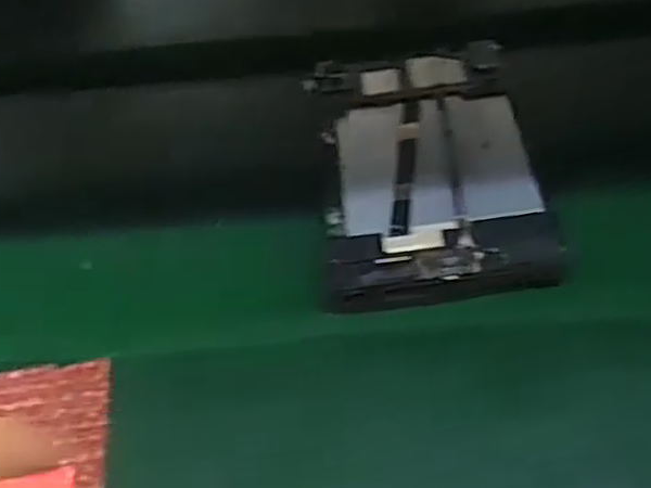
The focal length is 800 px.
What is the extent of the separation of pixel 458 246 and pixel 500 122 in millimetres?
126

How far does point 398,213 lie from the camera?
53.7 centimetres

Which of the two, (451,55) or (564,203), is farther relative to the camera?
(451,55)

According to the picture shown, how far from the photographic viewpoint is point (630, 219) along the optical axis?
0.52 metres

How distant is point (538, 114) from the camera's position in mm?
619

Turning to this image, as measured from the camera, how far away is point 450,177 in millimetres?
541

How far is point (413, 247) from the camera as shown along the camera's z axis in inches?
20.00

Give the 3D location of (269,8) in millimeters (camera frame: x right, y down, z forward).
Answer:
(-71, -303, 1036)

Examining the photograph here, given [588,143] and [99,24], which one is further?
[99,24]

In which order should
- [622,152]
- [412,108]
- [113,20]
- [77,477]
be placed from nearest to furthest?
[77,477]
[622,152]
[412,108]
[113,20]

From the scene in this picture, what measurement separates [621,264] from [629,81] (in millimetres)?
146

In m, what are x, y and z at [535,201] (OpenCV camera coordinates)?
(0.136, -0.028, 0.518)

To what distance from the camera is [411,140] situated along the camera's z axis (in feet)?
1.91

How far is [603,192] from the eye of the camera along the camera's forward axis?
547 millimetres

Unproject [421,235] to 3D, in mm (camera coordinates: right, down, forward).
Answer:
(62, -5, 518)

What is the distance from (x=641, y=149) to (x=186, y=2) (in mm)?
671

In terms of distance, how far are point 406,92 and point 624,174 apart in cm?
17.3

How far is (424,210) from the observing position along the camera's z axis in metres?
0.53

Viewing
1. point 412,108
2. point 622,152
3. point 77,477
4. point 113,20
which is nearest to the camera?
point 77,477

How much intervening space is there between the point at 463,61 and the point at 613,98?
0.12 m

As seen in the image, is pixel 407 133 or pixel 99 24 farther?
pixel 99 24

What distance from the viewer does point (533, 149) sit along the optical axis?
24.01 inches

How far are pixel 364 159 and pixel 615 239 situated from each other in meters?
0.18
